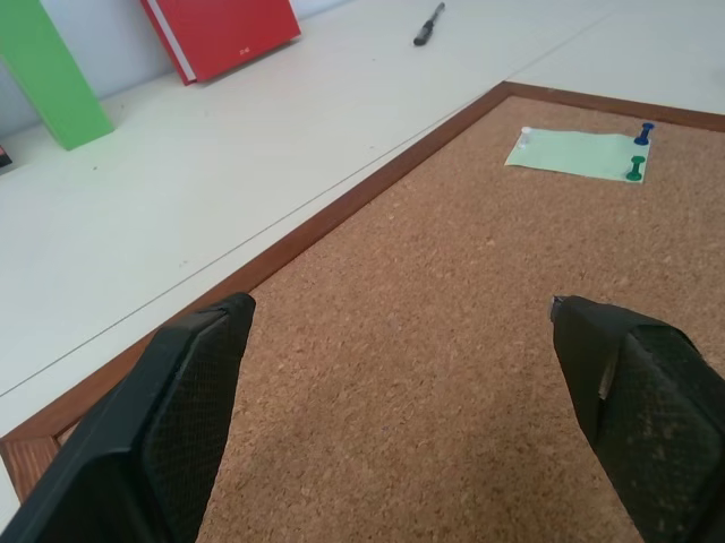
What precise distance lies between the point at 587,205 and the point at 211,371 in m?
0.226

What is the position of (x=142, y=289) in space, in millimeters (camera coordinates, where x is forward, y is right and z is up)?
(269, -134, -8)

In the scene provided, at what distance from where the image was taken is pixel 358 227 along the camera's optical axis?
257 mm

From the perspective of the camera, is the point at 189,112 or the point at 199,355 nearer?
the point at 199,355

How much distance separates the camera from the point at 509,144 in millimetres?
299

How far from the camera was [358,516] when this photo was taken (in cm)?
14.5

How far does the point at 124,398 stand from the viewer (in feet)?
0.200

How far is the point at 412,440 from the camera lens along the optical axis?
6.27 inches

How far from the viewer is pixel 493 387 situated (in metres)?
0.169

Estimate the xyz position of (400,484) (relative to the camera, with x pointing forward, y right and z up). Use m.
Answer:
(0.150, 0.012, -0.071)

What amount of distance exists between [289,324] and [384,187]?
11.6 cm

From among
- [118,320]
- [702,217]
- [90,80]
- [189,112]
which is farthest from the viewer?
[90,80]

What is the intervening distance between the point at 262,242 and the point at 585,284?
0.607 ft

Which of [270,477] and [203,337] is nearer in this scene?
[203,337]

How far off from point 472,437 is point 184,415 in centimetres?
11.7

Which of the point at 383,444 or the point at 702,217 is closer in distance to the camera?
the point at 383,444

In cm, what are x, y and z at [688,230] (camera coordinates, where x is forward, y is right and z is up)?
(21.4, 15.7, 2.3)

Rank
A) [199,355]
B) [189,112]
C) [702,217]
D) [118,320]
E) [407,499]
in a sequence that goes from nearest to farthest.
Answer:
[199,355] → [407,499] → [702,217] → [118,320] → [189,112]

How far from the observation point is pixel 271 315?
0.712 ft

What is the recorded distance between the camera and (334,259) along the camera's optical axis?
24.0 centimetres

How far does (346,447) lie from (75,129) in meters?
0.455

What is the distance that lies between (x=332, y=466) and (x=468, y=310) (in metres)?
0.088

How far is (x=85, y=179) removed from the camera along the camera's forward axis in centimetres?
39.4
